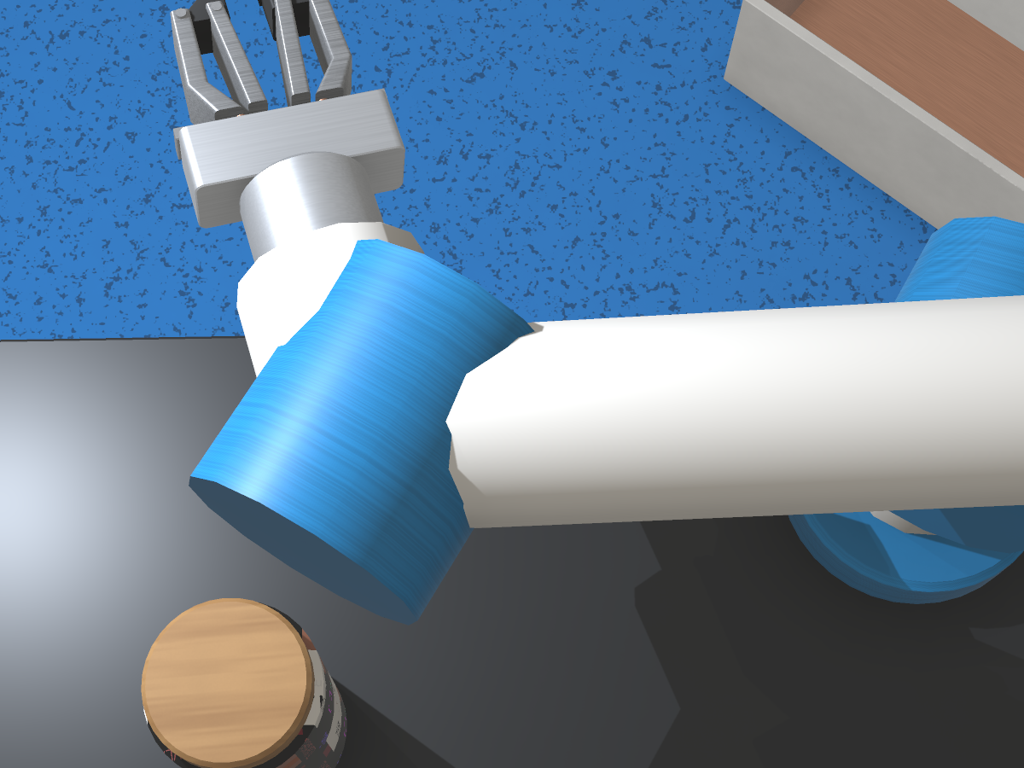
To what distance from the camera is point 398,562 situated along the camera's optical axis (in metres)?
0.588

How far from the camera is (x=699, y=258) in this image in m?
1.730

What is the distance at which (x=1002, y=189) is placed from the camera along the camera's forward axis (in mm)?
1595

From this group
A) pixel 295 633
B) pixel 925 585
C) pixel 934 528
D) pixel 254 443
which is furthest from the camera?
pixel 925 585

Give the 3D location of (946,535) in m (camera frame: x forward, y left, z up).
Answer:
(0.748, -0.192, -0.067)

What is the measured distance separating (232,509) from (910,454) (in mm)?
244

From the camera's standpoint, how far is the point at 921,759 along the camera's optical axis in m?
0.819

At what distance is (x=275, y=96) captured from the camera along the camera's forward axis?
178.9cm

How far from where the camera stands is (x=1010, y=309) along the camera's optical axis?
593 millimetres

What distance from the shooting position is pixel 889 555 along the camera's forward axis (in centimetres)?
81.7

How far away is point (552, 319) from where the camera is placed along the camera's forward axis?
1.707 m

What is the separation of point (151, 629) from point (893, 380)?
0.421 metres

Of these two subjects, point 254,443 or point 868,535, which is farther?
point 868,535

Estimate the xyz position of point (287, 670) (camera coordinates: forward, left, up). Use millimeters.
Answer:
(690, 92, -117)

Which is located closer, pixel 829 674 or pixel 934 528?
pixel 934 528

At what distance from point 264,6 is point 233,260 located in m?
1.008

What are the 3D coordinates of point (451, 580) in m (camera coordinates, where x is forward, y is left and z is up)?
(0.847, 0.030, -0.098)

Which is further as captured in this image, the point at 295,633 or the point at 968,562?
the point at 968,562

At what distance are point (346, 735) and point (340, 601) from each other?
68 millimetres

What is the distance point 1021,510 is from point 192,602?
40.3cm

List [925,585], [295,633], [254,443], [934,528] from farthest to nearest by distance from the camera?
1. [925,585]
2. [934,528]
3. [295,633]
4. [254,443]

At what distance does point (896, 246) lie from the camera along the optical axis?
1736 mm

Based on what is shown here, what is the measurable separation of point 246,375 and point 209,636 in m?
0.217
